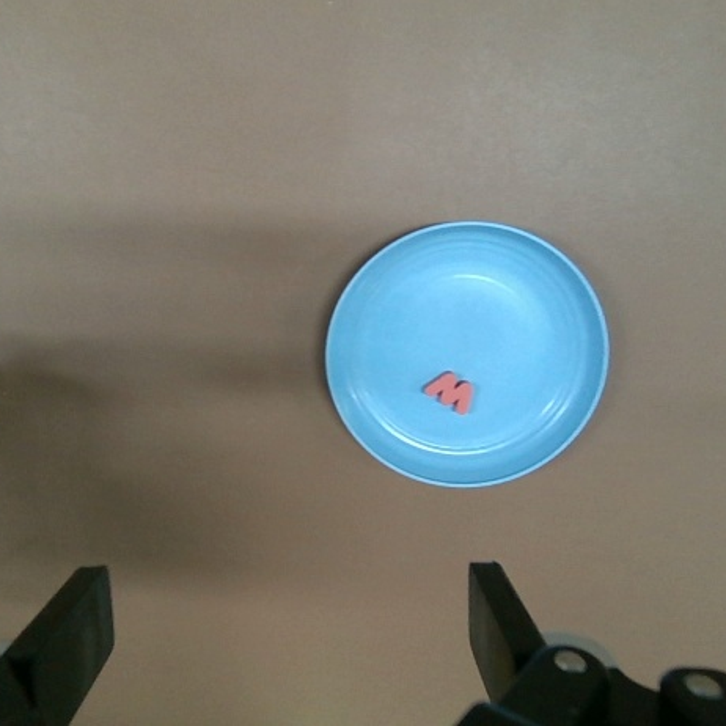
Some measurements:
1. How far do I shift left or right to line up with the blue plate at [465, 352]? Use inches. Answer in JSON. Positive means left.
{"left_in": -4.4}
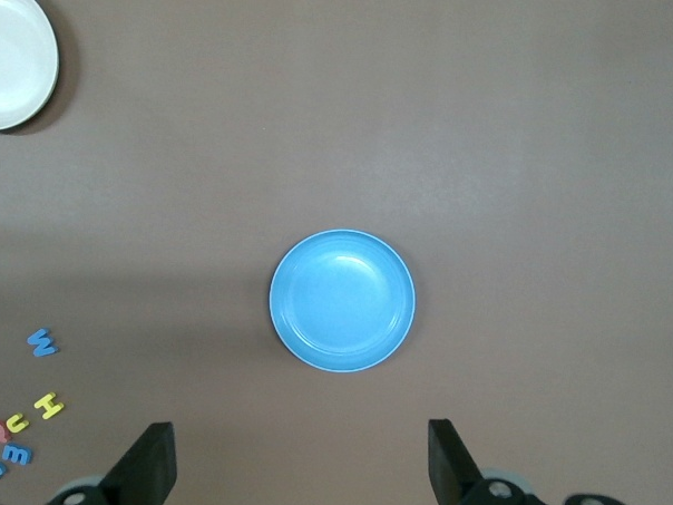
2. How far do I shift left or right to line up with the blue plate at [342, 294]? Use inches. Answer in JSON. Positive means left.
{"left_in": -1.2}
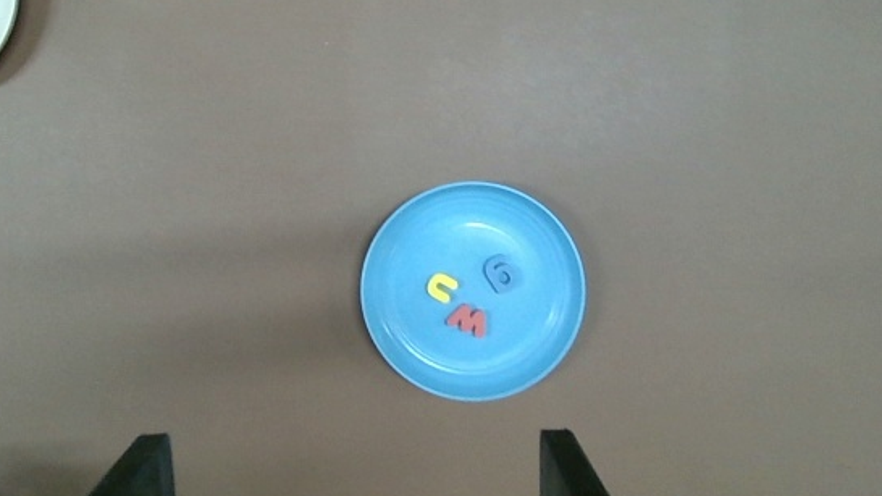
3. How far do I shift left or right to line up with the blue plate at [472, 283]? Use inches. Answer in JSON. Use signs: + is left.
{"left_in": -3.2}
